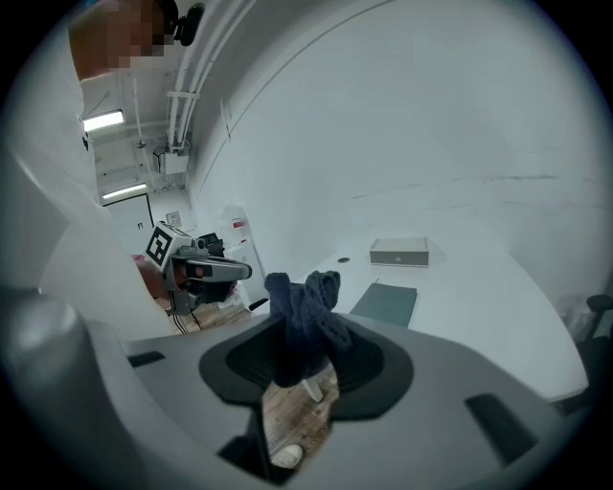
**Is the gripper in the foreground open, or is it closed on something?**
It is closed on a bunched dark blue cloth.

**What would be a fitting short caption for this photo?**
Gripper holding a cloth beside a white table

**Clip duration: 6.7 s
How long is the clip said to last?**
The clip lasts 6.7 seconds.

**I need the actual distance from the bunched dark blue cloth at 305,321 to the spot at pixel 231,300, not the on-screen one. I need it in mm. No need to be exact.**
2102 mm.

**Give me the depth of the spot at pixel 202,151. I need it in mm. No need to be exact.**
1934 mm.

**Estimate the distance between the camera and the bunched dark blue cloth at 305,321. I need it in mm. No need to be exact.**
94 mm.

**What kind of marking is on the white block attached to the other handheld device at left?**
A black-and-white square fiducial marker

